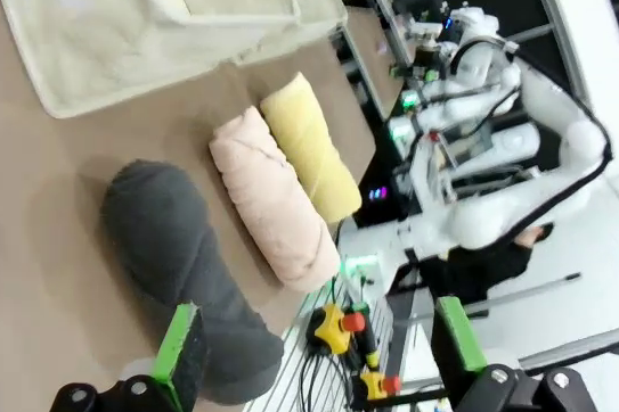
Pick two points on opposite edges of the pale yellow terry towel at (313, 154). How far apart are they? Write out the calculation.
Actual size ≈ 20.2 cm
Endpoints: (282, 90), (345, 217)
Size in the image = √((345 - 282)² + (217 - 90)²) = 142 px
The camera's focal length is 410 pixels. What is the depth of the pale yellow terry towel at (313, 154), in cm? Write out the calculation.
Distance = focal length × actual size / size in the image = 410 × 20.2 / 142 = 58.3 cm
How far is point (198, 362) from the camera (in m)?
0.121
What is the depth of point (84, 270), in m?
0.267
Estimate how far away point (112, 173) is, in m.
0.316
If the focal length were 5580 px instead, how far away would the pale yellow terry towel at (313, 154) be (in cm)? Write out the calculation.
Distance = focal length × actual size / size in the image = 5580 × 20.2 / 142 = 793.8 cm
